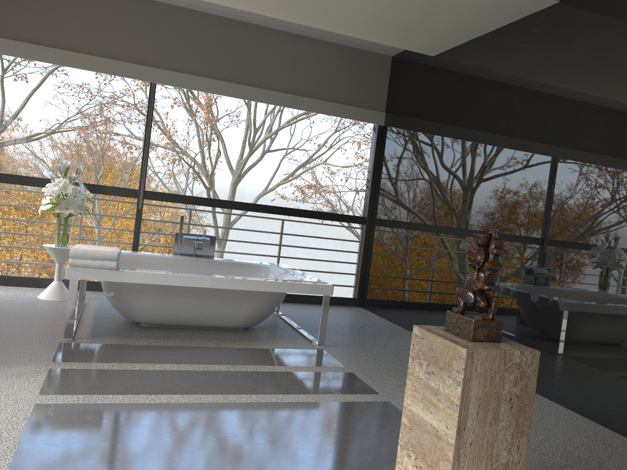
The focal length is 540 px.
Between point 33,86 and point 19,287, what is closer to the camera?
point 19,287

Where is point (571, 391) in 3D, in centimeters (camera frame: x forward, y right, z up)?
(348, 165, -104)

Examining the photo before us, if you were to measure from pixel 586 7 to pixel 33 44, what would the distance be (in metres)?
4.75

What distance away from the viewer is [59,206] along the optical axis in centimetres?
477

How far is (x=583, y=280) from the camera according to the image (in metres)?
3.47

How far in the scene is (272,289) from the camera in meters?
4.15

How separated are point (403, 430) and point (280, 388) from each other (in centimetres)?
138

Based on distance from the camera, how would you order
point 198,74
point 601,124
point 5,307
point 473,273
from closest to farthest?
point 473,273
point 601,124
point 5,307
point 198,74

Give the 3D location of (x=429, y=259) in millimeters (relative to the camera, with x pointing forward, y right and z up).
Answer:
(5199, 1111, -284)

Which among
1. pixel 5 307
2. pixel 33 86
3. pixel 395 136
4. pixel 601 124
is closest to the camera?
pixel 601 124

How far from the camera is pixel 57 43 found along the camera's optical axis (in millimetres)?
5224

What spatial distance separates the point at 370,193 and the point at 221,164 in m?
2.25

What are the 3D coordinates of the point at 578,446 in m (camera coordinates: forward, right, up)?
(2.87, 1.40, -1.15)

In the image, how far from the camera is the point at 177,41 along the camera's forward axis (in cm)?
559

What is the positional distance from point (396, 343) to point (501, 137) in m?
1.96

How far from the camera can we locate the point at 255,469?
220cm

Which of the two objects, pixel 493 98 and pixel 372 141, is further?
pixel 372 141

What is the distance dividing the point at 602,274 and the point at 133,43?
4.68 meters

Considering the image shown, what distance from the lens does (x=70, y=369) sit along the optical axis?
122 inches

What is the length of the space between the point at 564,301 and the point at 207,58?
4160 millimetres

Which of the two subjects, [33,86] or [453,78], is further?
[33,86]

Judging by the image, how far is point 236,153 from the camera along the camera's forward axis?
7.66m

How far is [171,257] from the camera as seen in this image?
5015 millimetres
